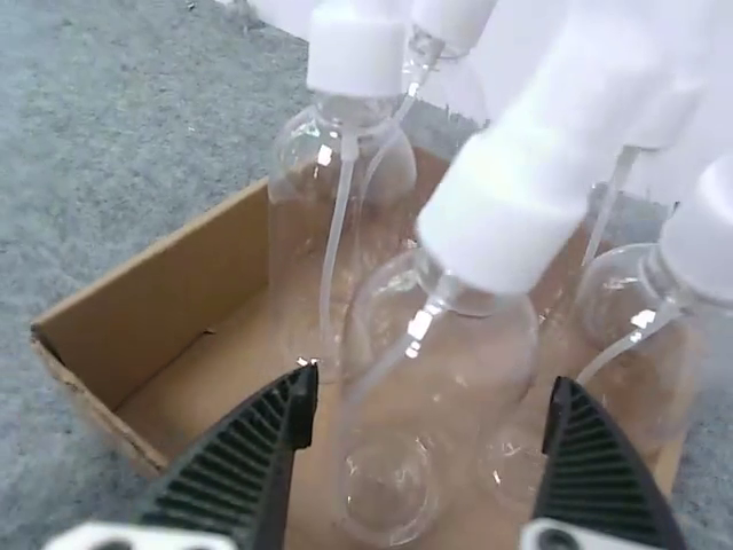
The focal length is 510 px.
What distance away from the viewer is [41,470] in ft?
0.585

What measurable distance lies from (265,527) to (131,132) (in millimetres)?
313

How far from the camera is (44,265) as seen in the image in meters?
0.248

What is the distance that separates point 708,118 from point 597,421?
0.289 m

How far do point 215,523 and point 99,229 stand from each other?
0.233 m

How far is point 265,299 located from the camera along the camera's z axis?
0.822 ft

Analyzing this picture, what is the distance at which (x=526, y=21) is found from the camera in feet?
1.130

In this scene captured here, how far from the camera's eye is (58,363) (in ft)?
0.506

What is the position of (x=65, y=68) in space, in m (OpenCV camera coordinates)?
(-0.224, -0.149, 0.372)

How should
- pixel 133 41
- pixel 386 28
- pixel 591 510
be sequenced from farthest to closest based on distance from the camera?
pixel 133 41
pixel 386 28
pixel 591 510

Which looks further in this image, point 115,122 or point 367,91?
point 115,122

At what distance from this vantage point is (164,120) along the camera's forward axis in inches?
13.59

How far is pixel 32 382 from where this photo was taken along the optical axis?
20.7 centimetres

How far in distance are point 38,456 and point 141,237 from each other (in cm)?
12.1

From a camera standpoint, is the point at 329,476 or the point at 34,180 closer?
the point at 329,476

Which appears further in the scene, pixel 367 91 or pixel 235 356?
pixel 235 356

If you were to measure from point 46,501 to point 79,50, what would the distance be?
0.348 meters

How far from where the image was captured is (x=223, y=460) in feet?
0.306

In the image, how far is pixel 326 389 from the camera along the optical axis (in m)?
0.225

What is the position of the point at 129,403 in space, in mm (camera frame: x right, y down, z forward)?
(-97, 50, 204)

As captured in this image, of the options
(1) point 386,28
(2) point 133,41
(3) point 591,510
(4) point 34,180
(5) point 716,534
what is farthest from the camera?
(2) point 133,41

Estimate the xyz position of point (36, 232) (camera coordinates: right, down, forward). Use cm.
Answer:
(-17.2, -2.2, 26.2)

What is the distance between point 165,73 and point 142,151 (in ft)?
0.323
